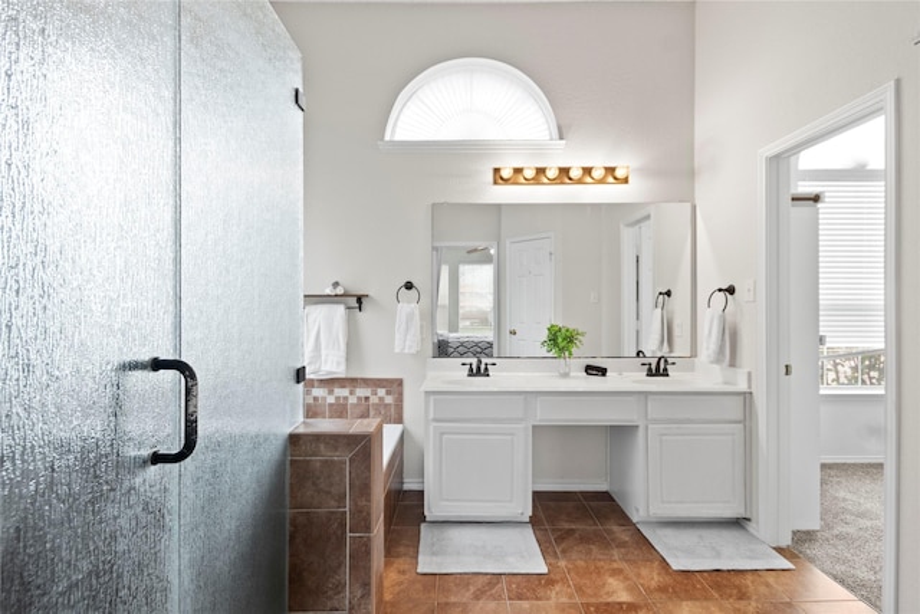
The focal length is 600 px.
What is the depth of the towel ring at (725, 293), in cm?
327.5
